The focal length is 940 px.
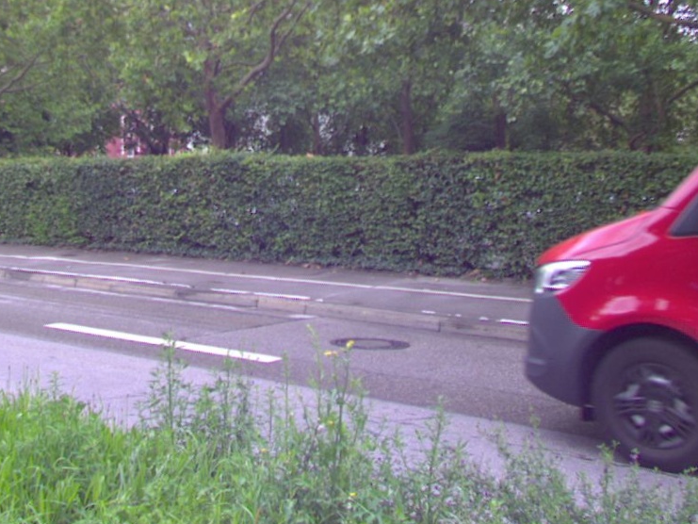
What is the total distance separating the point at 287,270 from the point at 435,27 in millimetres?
4550

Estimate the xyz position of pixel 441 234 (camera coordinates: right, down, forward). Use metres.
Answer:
(1.37, -0.43, 14.62)

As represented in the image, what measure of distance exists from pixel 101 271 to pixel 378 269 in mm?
4639

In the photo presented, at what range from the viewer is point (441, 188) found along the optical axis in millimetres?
14421

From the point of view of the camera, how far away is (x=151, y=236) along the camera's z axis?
59.2 ft

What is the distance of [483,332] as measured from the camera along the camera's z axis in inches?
410

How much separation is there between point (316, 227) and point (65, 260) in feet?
17.3

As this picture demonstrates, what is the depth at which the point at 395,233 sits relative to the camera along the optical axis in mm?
15053

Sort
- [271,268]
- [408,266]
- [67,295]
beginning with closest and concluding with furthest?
[67,295] → [408,266] → [271,268]

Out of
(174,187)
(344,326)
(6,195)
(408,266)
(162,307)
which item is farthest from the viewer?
(6,195)

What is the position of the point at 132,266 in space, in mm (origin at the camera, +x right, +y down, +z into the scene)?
(-3850, 98, 16445)

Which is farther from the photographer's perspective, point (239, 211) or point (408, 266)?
point (239, 211)

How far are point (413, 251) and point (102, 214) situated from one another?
717 centimetres

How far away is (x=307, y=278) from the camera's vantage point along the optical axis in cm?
1468

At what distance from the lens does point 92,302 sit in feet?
41.7

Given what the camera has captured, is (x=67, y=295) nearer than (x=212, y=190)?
Yes

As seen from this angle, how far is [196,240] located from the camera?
17.5 meters

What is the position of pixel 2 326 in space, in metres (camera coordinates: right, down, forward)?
(-3.80, 0.70, 10.03)

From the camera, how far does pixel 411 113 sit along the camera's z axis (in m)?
53.2

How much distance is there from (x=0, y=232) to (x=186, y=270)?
293 inches

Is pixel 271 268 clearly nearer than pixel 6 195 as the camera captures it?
Yes

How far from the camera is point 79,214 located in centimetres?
1917

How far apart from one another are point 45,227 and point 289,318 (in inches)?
402
